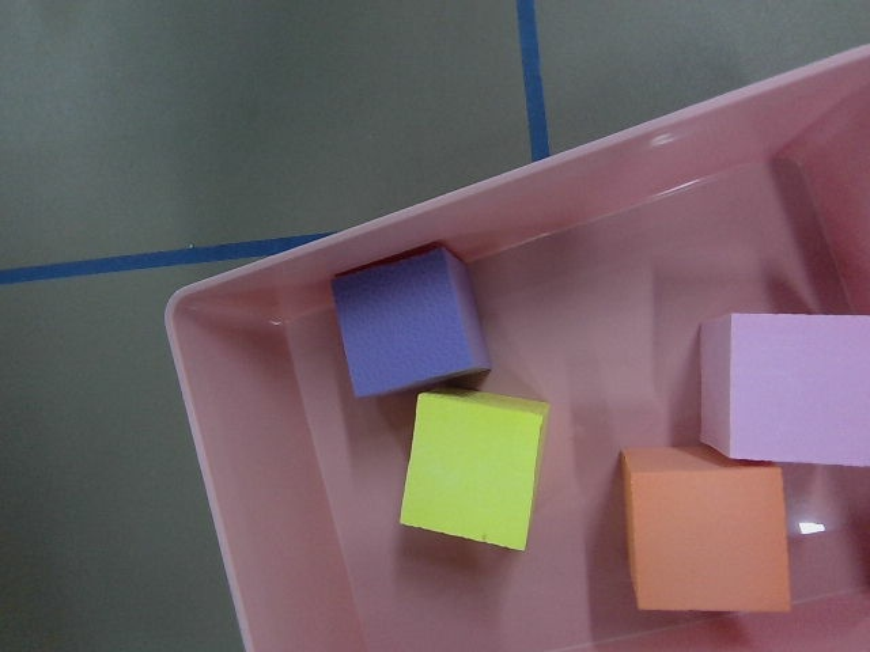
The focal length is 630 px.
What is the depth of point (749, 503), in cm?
26.9
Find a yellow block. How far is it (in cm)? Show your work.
Position in the image: (476, 451)
Edge pixels: (410, 456), (536, 476)
Size in the image = √((536 − 410)² + (476 − 456)²) = 128 px
True size ≈ 5.8 cm
Depth = focal length × true size ÷ size in the image = 630 × 5.8 ÷ 128 = 28.5 cm
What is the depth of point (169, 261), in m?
0.407
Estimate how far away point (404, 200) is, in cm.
37.5
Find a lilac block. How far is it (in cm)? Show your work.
Position in the image: (783, 376)
Edge pixels: (785, 315), (785, 461)
Size in the image = 461 − 315 = 146 px
True size ≈ 6.2 cm
Depth = focal length × true size ÷ size in the image = 630 × 6.2 ÷ 146 = 26.8 cm
